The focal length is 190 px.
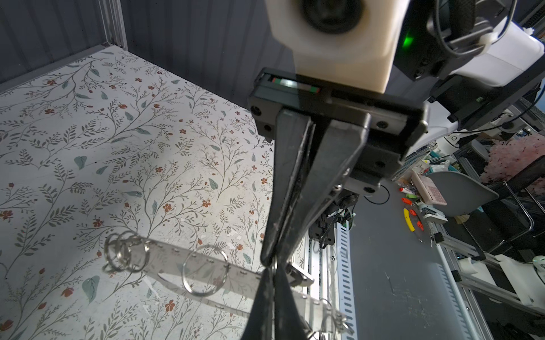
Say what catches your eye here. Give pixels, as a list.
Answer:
- grey metal plate (206,276)

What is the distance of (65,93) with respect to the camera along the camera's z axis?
44.1 centimetres

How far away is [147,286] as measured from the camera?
1.008ft

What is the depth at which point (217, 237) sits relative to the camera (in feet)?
1.286

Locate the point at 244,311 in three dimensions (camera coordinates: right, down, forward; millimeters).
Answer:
(-49, 234, 338)

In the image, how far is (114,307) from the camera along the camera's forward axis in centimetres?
28.0

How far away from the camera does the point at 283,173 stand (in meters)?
0.105

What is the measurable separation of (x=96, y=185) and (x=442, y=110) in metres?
0.654

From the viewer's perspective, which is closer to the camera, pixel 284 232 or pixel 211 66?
pixel 284 232

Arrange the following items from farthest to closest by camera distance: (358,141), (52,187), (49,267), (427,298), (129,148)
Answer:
(427,298) > (129,148) > (52,187) > (49,267) > (358,141)

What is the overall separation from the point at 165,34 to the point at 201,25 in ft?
0.442

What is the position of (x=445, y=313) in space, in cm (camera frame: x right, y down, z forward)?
(45.8, 35.5, 50.5)

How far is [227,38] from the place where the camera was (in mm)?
582

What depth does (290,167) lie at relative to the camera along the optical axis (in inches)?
4.09

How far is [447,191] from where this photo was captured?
0.853 m

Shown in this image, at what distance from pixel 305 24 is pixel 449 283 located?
0.820m

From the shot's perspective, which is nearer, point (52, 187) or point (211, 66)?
point (52, 187)

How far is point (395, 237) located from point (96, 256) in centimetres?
72.9
